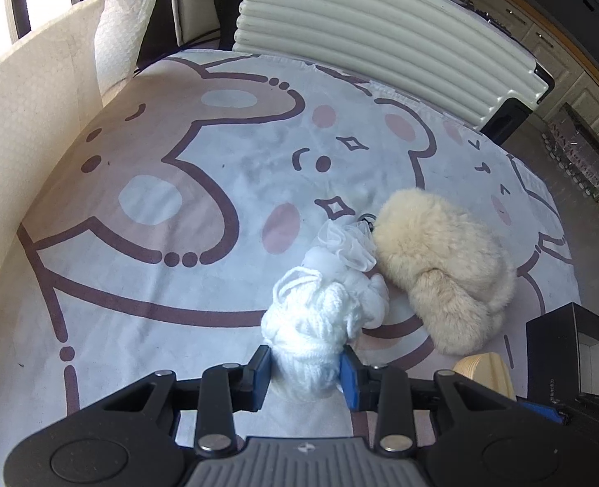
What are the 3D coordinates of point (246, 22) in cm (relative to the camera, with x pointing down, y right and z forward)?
(-31.9, -7.5, 35.2)

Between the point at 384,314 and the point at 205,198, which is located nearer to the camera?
the point at 384,314

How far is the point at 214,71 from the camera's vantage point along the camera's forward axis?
35.3 centimetres

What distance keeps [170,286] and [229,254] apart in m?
0.052

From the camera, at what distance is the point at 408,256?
0.210 metres

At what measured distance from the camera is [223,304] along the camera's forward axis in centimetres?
21.2

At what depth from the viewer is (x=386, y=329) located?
227 mm

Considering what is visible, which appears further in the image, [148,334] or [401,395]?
[148,334]

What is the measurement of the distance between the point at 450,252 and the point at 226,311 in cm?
16.4

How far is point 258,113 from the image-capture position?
1.066 feet

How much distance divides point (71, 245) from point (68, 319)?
0.219ft

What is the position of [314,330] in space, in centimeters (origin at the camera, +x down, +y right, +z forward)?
(3.9, 0.7, 13.4)

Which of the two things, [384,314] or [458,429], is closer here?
[458,429]

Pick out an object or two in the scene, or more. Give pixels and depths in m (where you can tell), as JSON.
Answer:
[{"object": "cream fluffy plush", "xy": [442, 265], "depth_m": 0.200}, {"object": "ribbed white suitcase", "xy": [389, 43], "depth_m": 0.353}, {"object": "black open box", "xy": [574, 347]}, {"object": "white yarn ball", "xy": [310, 331], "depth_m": 0.135}, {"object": "cream padded chair", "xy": [30, 104]}, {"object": "white gauze pouch", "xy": [347, 253], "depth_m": 0.210}]

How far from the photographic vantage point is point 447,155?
374 mm

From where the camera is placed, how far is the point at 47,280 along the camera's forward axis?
193 millimetres

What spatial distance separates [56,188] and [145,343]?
197 millimetres

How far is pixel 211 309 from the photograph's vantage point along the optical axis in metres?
0.209
